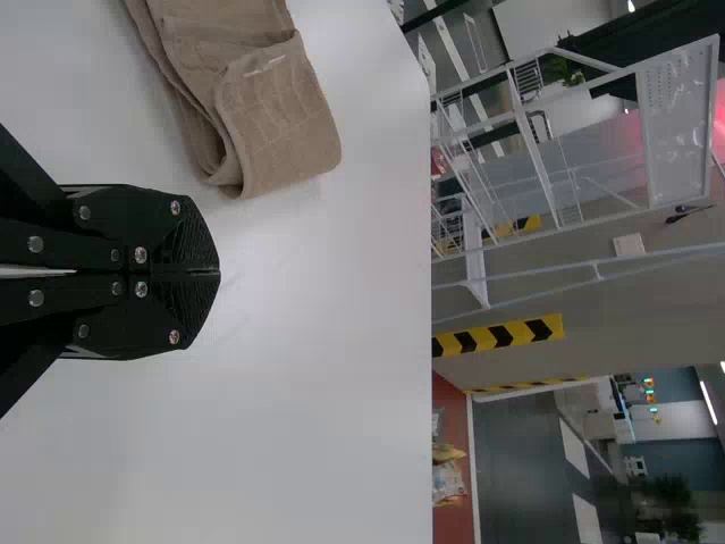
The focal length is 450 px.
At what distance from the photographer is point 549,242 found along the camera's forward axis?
234.0 centimetres

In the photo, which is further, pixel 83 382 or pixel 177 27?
pixel 177 27

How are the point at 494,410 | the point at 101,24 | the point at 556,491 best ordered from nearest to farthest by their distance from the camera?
the point at 101,24
the point at 494,410
the point at 556,491

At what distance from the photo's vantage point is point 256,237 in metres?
0.38

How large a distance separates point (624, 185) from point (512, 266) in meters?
0.69

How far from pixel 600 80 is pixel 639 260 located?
105.0cm

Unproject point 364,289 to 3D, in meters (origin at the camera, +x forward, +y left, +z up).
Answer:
(0.517, -0.003, -0.020)

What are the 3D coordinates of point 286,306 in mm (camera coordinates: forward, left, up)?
(392, 66, -30)

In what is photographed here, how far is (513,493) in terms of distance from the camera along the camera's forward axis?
350.8 cm

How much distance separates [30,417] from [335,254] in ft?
1.02

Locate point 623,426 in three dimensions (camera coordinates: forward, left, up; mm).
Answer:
(9719, -5755, -3416)

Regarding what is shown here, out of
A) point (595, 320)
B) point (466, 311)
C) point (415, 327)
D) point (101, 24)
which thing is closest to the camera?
point (101, 24)

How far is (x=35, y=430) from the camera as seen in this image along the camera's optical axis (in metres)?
0.21

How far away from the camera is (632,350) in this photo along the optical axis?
227.5 centimetres

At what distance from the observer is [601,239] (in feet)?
7.21

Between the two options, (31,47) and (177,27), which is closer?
(31,47)

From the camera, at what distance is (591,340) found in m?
2.19

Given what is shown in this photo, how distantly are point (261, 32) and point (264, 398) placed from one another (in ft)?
1.06

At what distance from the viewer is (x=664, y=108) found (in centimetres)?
135.2

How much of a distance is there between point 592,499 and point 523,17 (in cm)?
975.5

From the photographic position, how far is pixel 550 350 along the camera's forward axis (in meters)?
2.33

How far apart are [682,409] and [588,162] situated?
12.06m

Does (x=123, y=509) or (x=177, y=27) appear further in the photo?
(x=177, y=27)
